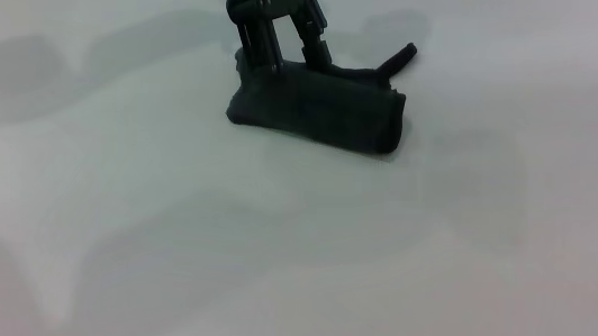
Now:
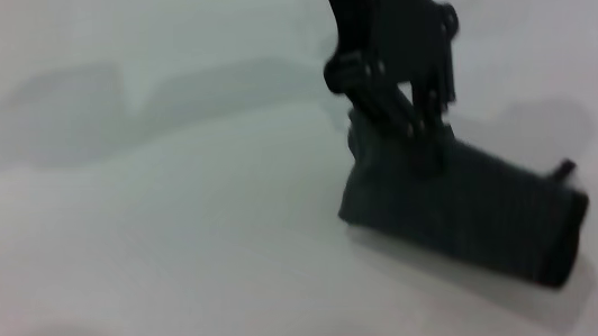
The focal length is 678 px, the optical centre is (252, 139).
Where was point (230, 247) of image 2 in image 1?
[224, 232]
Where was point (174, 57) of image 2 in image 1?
[170, 51]
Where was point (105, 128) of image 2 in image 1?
[102, 117]
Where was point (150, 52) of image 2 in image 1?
[146, 45]
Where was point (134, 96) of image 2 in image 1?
[131, 87]
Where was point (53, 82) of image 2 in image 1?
[52, 72]
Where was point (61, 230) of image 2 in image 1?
[59, 213]
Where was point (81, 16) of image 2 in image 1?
[79, 9]
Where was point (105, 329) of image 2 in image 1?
[102, 307]
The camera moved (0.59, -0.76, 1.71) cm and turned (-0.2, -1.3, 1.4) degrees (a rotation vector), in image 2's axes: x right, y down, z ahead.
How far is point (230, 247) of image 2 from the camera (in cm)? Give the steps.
Match in image 1: (224, 232)
Lens distortion: small
Without the rotation = (224, 232) rotated by (0.2, 1.3, -1.4) degrees = (242, 230)
Parallax in y = 230 - 247 = -17 px
Pixels from centre = 230 - 139 = 91 px
Depth = (focal length · move down - pixels from centre · move ahead) / parallax = (678 · (-0.76) - 91 · 1.71) / (-17) = (-515.28 - 155.61) / (-17) = -670.89 / (-17) = 39.5 cm
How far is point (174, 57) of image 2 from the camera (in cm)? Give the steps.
Match in image 1: (170, 51)
Lens distortion: small
Without the rotation = (170, 51) rotated by (0.2, 1.3, -1.4) degrees = (183, 51)
Parallax in x = 183 - 174 = 9 px, too small to triangulate
Depth ≈ 53.7 cm
